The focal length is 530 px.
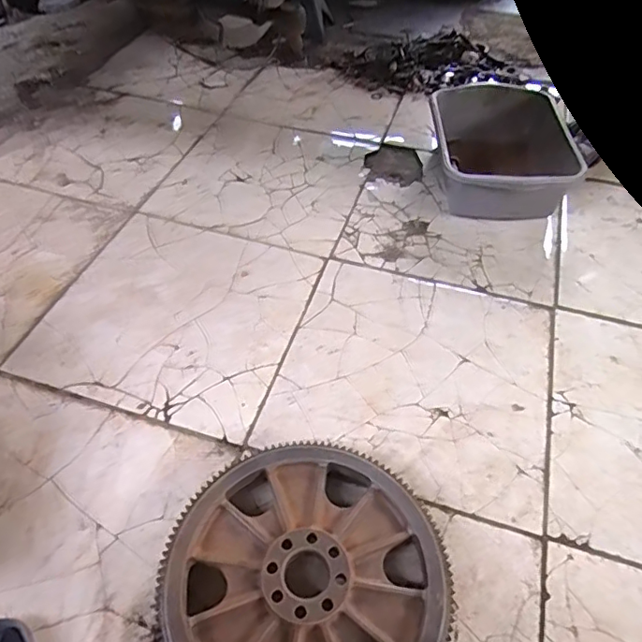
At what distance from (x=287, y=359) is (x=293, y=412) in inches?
3.77

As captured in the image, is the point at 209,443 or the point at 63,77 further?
the point at 63,77

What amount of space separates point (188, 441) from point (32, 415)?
0.23 meters

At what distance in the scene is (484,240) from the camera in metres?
1.01

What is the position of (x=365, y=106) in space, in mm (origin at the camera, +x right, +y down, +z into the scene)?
(110, -531, 1312)

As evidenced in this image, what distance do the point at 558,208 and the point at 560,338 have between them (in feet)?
1.06

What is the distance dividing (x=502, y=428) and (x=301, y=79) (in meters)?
1.08

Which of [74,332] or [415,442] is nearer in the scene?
[415,442]

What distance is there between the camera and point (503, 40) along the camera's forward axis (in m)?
1.52

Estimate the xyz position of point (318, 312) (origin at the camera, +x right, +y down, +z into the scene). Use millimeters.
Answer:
(-4, -15, 901)

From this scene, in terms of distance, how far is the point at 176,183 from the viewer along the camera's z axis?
112.5cm

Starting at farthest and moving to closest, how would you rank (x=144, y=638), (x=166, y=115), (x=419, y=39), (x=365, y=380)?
(x=419, y=39), (x=166, y=115), (x=365, y=380), (x=144, y=638)

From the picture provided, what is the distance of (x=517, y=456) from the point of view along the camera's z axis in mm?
732

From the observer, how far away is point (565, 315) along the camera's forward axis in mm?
889

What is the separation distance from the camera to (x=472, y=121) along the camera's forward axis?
1.17 metres

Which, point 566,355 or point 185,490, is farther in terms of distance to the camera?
point 566,355

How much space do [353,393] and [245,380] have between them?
0.544ft

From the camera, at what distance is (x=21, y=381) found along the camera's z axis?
0.80 metres

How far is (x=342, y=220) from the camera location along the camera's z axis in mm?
1052

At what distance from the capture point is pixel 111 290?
3.031 feet

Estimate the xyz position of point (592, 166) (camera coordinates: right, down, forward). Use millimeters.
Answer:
(581, -331, 1134)

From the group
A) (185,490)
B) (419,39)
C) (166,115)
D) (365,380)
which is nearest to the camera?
(185,490)

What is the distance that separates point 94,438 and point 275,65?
1.12 m
